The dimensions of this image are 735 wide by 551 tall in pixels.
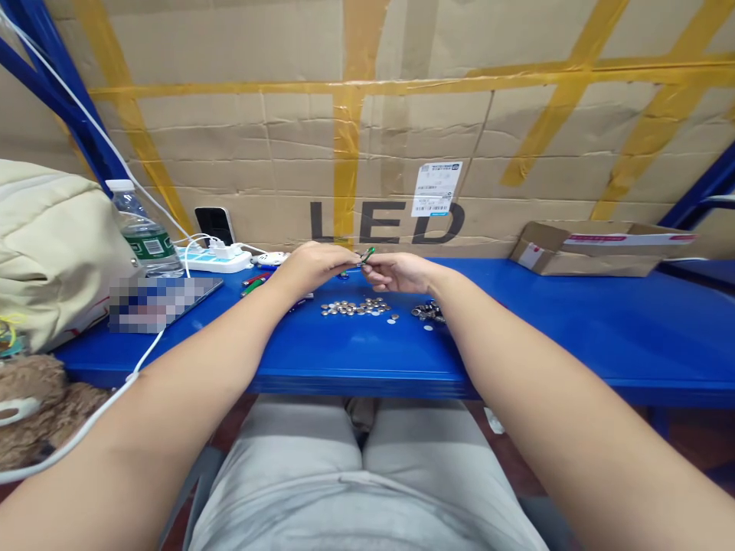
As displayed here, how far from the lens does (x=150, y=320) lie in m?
0.299

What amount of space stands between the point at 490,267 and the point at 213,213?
0.688 m

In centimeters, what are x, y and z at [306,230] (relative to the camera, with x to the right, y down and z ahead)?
(-14.1, -13.8, 53.9)

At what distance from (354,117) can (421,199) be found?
225 mm

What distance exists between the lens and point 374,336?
0.320 metres

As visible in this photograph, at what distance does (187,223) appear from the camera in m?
0.477

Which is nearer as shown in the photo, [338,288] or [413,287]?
[413,287]

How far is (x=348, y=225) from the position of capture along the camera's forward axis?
0.542 m

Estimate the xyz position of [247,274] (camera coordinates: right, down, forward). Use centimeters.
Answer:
(-25.5, -0.2, 47.8)

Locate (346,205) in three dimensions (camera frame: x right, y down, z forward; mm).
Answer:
(-47, -198, 512)

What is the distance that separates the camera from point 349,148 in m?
0.439

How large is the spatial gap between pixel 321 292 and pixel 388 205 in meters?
0.288

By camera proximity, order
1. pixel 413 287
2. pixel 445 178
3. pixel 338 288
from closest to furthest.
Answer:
1. pixel 413 287
2. pixel 338 288
3. pixel 445 178

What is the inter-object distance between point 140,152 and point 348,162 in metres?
0.391

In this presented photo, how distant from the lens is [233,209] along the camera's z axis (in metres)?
0.485

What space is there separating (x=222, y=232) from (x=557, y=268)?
725 millimetres

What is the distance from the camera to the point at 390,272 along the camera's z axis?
368 mm

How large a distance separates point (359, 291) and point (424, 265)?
0.446 feet

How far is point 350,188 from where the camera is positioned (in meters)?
0.489

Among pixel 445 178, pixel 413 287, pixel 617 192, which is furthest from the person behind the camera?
pixel 617 192

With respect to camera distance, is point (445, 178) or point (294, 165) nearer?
point (294, 165)

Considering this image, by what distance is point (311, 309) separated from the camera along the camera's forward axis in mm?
352
